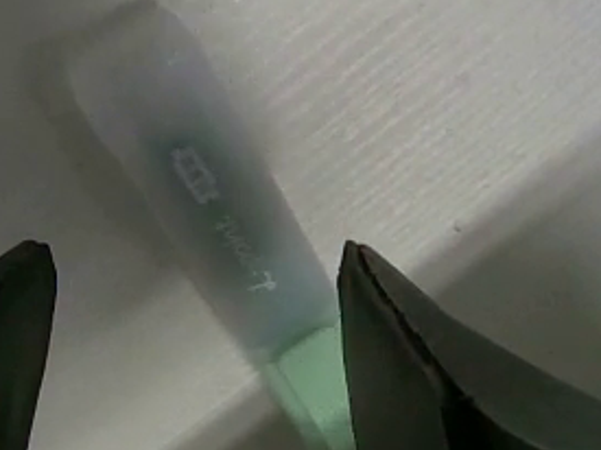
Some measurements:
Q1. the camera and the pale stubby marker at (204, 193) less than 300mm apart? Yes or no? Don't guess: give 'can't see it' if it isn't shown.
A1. yes

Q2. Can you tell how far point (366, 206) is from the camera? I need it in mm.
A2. 187

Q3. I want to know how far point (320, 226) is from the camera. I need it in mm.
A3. 186

